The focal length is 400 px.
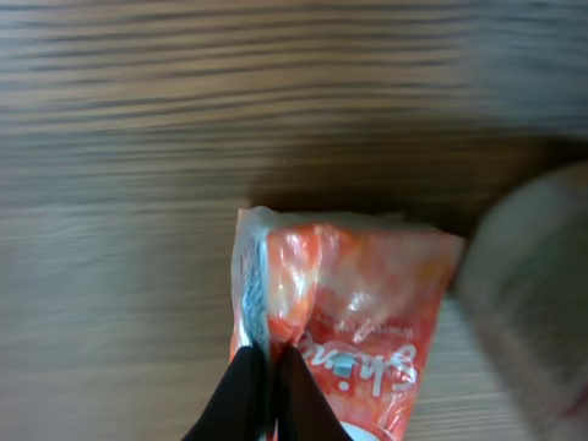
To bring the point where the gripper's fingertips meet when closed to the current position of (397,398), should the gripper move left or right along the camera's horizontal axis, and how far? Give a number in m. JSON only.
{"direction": "right", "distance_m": 0.031}

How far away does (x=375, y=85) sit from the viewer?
0.300ft

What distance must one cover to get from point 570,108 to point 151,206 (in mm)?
107

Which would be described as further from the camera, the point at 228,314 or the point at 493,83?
the point at 228,314

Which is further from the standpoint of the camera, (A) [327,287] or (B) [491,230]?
(B) [491,230]

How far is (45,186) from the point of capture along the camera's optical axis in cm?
9.4

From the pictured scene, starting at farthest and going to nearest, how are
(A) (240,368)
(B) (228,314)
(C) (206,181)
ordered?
(B) (228,314) → (C) (206,181) → (A) (240,368)

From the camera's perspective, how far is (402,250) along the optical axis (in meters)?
0.10

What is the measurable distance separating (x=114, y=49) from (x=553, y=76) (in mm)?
99

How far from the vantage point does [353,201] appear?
108 millimetres

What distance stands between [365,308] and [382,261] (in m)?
0.01

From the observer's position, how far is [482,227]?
115 millimetres

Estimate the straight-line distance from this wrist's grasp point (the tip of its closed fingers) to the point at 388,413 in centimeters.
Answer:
3.2

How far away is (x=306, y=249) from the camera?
8.7 centimetres

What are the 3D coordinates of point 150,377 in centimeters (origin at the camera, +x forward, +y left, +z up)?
(13.7, 5.1, -5.6)

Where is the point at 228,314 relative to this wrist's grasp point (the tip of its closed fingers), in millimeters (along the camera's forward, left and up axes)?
(30, 15, 5)

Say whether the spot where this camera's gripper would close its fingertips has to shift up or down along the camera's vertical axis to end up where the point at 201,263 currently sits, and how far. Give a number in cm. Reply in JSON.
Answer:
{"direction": "up", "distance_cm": 2.2}

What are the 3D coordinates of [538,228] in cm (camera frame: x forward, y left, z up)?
(9.7, -5.8, -0.2)

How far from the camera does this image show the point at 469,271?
11.4cm

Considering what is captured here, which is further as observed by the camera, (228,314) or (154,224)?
(228,314)

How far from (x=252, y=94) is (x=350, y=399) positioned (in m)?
0.07

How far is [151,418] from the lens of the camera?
150mm

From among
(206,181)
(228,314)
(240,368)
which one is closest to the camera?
(240,368)

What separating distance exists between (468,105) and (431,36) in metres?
0.02

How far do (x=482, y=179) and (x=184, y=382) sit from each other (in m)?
0.12

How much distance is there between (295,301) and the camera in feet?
0.28

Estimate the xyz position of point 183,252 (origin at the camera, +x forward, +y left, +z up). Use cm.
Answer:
(11.0, 3.1, -0.9)
